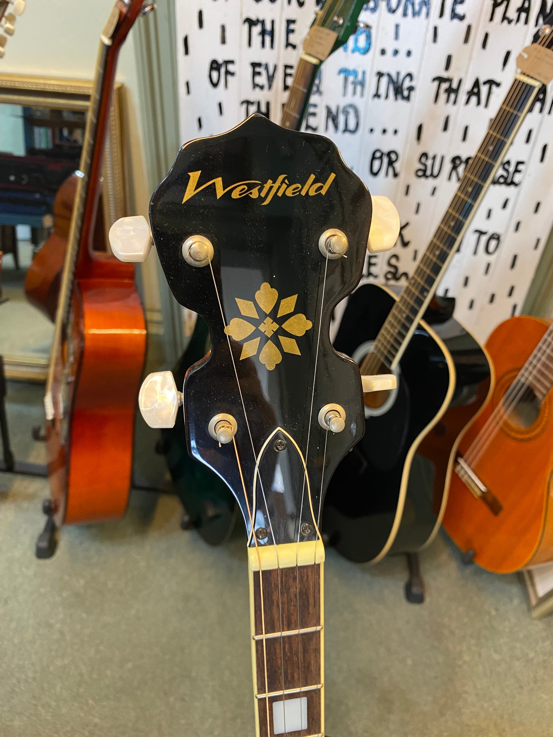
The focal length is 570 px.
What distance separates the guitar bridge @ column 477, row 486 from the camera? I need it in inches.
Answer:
35.6 in
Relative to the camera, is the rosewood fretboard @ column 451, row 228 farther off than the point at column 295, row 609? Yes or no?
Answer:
yes
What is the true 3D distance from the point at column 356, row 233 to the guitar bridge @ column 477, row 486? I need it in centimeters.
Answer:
56.5 cm
